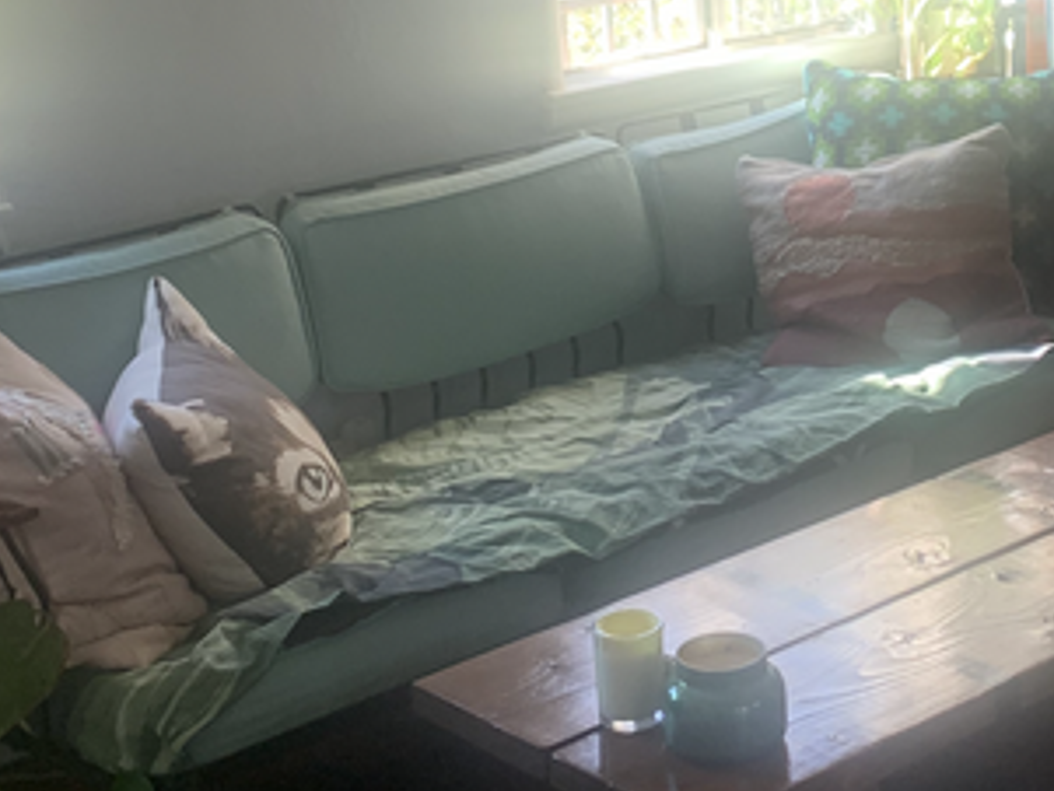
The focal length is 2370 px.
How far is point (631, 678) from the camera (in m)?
2.721
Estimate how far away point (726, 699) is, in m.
2.635
